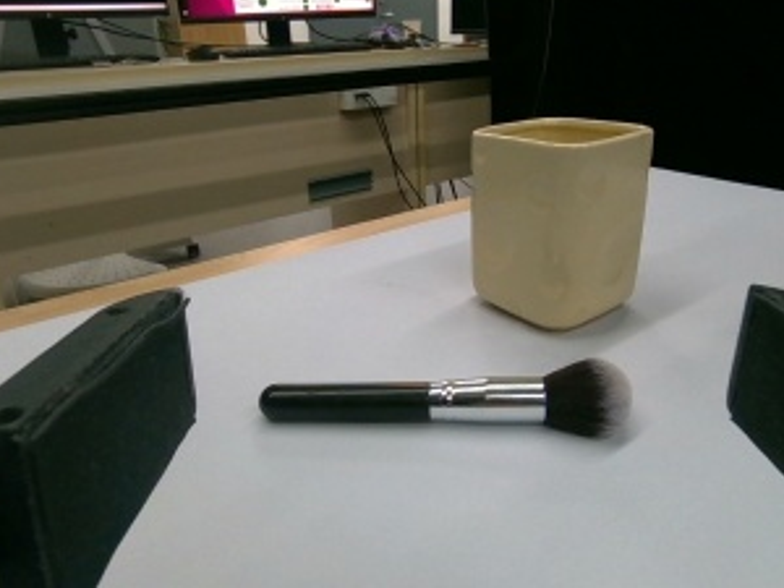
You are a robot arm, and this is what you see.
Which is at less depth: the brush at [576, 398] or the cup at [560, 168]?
I'd say the brush.
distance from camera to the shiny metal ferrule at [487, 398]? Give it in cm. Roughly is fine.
Around 25 cm.
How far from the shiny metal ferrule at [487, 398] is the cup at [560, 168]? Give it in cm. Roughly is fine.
Straight line: 12 cm.
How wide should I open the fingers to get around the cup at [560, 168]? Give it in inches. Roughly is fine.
Looks like 4 in.
